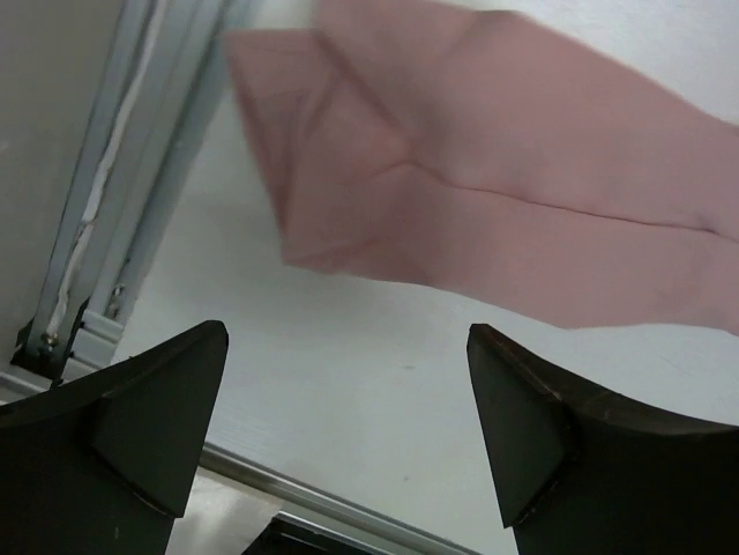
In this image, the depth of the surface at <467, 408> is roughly 0.286 m.
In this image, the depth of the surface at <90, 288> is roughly 0.287 m.
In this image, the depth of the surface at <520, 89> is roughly 0.191 m.
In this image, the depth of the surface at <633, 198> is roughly 0.213 m.
